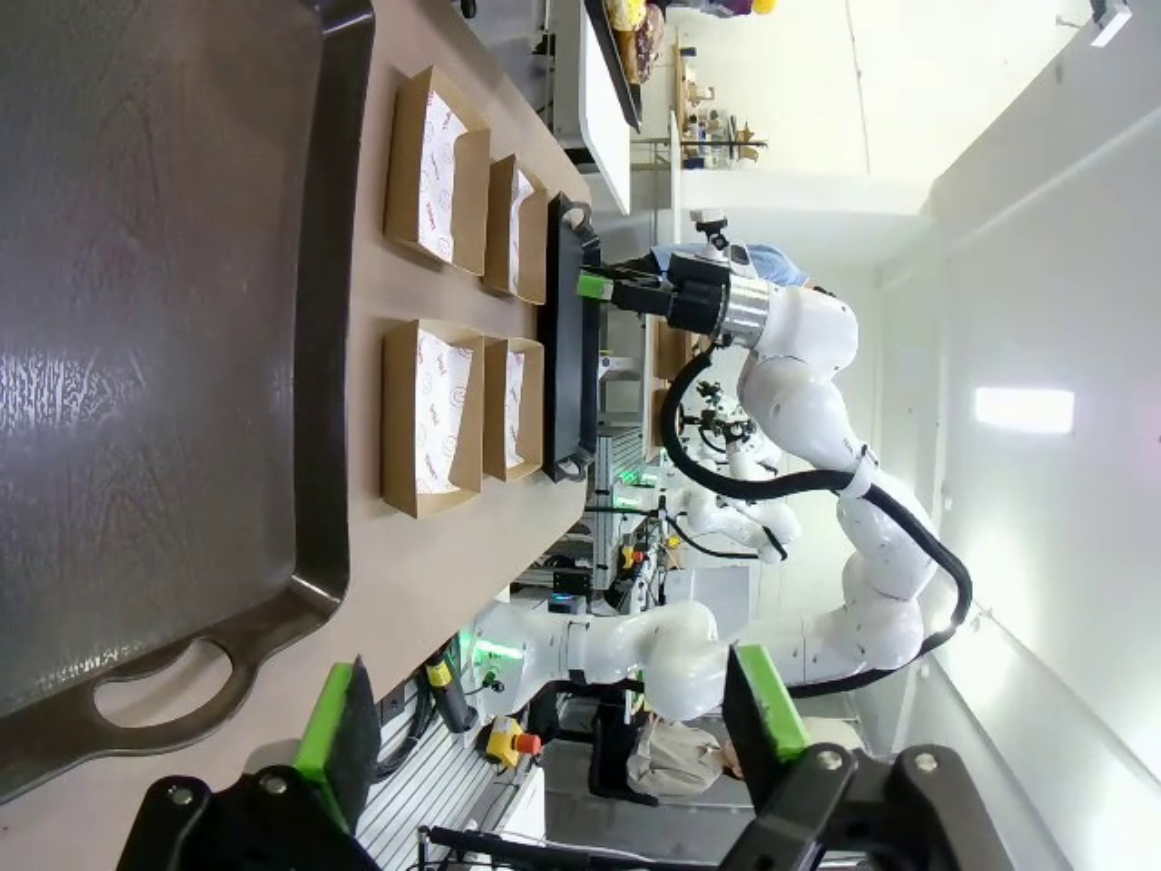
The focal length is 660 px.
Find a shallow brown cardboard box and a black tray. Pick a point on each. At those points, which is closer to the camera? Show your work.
Shallow brown cardboard box: at (530, 440), depth ≈ 78.3 cm
Black tray: at (178, 135), depth ≈ 23.6 cm
Depths: 23.6 < 78.3
Answer: black tray
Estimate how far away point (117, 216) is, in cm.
21.1
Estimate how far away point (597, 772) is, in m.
3.162
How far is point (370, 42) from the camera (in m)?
0.338
